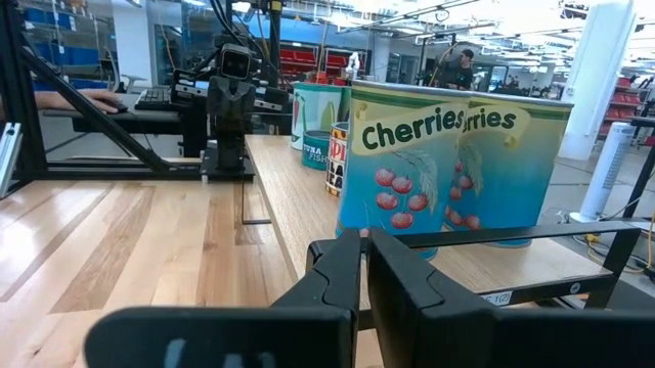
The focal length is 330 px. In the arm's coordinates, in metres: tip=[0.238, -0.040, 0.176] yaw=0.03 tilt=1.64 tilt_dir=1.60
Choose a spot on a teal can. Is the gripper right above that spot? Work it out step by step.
Teal can: pixel (314, 137)
Where the gripper would land: below the picture
Gap right in the picture ≈ -0.030 m
Gap up in the picture ≈ 0.260 m
Picture right, in the arm's axes = (cos(yaw), sin(yaw)) = (cos(0.03), sin(0.03)) = (1.000, 0.030)
Picture up, in the arm's axes = (-sin(yaw), cos(yaw)) = (-0.030, 1.000)
Move = gap right · picture right + gap up · picture up = -0.030 · (1.000, 0.030) + 0.260 · (-0.030, 1.000) = (-0.038, 0.259) m
Goal = tip + move = (0.238, -0.040) + (-0.038, 0.259) = (0.200, 0.219) m
Distance to move = √((-0.038)² + 0.259²) = 0.262 m
Lined up (within 0.02 m)? 0.262 ≥ 0.02, so no
